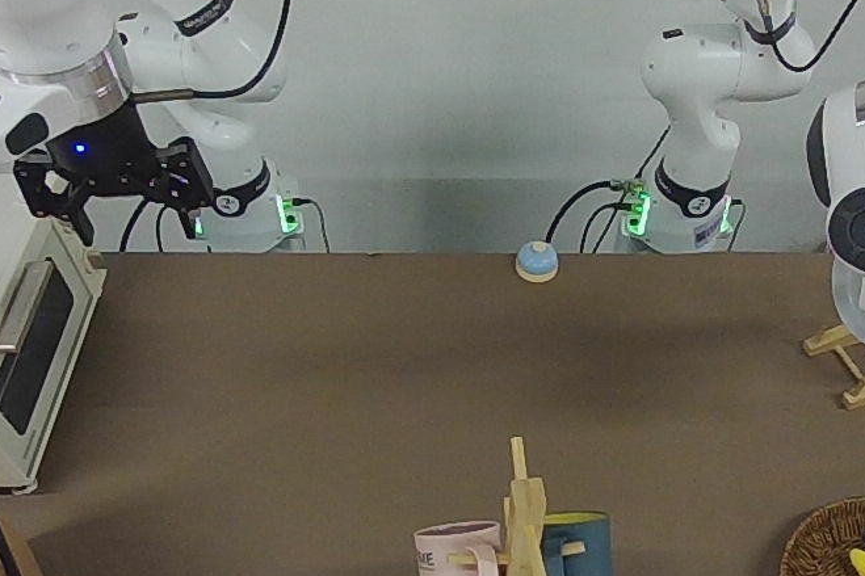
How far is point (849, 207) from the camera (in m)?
0.669
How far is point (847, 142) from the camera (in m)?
0.688
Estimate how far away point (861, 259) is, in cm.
67.7
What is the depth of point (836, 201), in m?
0.680
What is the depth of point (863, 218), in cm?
66.5
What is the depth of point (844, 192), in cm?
67.5
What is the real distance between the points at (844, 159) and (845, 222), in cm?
5.9
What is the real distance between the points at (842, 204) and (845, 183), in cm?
2.0
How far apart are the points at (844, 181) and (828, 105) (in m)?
0.080
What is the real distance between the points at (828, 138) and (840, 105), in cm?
2.9
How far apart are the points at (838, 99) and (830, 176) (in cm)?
6.7
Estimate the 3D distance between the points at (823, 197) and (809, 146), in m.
0.048
